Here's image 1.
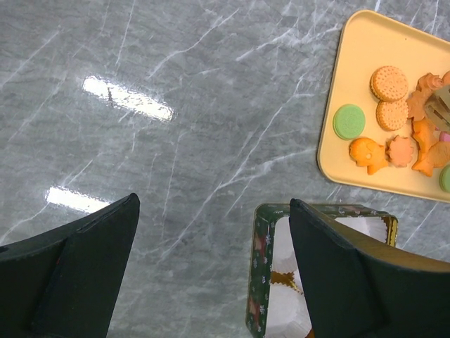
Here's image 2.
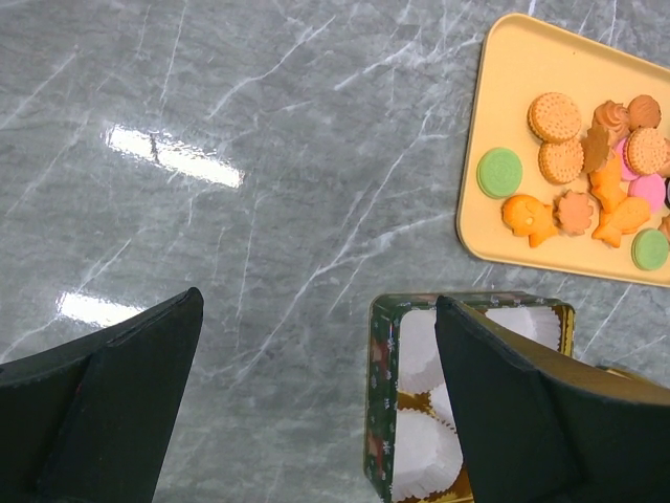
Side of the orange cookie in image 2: right.
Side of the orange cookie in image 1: right.
